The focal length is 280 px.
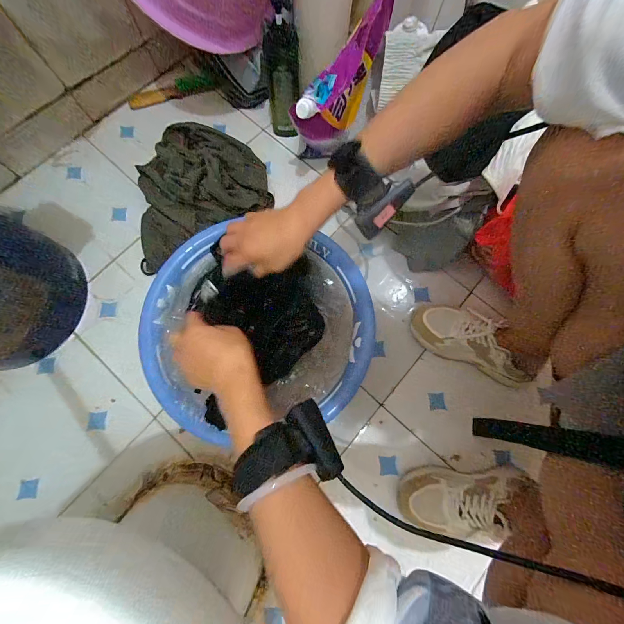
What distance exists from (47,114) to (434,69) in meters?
0.782

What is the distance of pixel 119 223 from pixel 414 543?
848 millimetres

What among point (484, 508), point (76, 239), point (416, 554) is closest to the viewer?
point (484, 508)

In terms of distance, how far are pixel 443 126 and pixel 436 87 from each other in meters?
0.041

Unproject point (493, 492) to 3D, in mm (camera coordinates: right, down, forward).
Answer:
(274, 273, 424)

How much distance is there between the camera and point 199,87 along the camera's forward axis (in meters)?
0.653

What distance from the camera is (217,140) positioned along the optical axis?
1.903 feet

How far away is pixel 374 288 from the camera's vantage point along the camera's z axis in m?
0.620

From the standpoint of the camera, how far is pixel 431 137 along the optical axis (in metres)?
0.301

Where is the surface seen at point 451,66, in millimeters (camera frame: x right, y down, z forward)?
(121, -212, 243)

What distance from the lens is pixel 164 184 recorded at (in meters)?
0.520

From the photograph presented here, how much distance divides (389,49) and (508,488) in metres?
0.692

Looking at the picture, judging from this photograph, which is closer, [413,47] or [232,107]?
[413,47]

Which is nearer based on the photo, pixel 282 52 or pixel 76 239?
pixel 282 52

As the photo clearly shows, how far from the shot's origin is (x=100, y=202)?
0.620 metres

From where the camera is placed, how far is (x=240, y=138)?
0.690 metres

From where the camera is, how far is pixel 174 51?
0.579 metres

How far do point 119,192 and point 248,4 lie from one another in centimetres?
43.8

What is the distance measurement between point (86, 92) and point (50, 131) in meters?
0.118

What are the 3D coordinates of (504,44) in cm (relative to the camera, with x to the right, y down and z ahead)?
(15.4, -21.4, 22.4)

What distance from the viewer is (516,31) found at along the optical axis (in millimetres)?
217

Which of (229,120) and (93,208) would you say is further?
(229,120)

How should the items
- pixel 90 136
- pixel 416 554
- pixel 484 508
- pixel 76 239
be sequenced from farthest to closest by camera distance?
pixel 90 136, pixel 76 239, pixel 416 554, pixel 484 508
